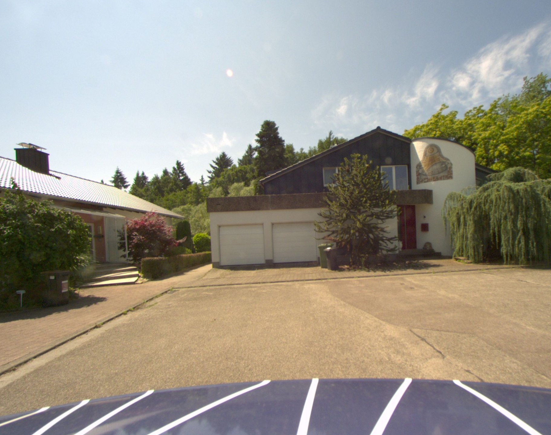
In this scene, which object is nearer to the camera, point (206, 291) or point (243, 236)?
point (206, 291)

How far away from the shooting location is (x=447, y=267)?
10.4 m

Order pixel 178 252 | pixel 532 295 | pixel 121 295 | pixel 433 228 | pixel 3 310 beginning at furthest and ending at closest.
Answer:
1. pixel 178 252
2. pixel 433 228
3. pixel 121 295
4. pixel 3 310
5. pixel 532 295

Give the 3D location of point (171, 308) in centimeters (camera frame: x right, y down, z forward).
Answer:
(-269, 245, 768)

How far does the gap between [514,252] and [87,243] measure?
46.6ft

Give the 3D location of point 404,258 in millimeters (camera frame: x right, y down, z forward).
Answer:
(6681, 2098, 13125)

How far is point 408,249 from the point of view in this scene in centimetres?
1437

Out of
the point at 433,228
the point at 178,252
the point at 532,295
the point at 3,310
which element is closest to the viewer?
the point at 532,295

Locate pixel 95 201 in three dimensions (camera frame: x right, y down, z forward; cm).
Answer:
(-906, -74, 1595)

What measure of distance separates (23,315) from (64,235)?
7.23ft

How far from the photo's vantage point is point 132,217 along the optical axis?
61.8 feet

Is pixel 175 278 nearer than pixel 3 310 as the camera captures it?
No

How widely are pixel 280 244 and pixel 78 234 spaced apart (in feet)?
26.2

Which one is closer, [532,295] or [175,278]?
[532,295]

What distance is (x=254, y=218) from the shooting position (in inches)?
566

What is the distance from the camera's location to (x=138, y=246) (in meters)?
14.4

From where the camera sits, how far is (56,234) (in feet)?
27.4

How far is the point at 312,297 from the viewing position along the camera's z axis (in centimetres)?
731

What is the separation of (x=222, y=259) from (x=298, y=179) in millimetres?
5999

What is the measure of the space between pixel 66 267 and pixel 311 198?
31.7ft

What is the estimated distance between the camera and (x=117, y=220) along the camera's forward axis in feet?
47.7

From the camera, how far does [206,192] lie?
8362cm

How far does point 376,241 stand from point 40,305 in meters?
11.3
